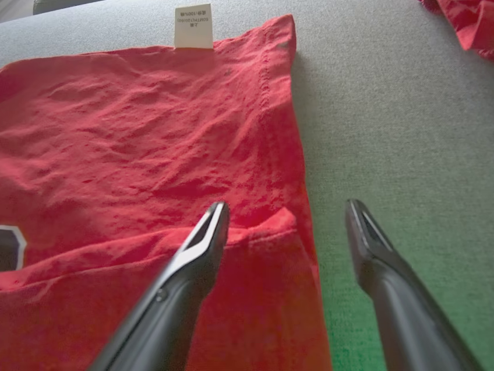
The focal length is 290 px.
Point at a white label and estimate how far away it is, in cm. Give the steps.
Pixel: (193, 25)
Edges: (193, 5), (193, 48)
Size in the image = 48 − 5 = 43 px
True size ≈ 3.1 cm
Distance from the camera = focal length × true size / size in the image = 290 × 3.1 / 43 = 20.9 cm
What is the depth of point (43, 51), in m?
0.26
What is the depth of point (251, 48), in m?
0.18
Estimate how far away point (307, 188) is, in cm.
14.4
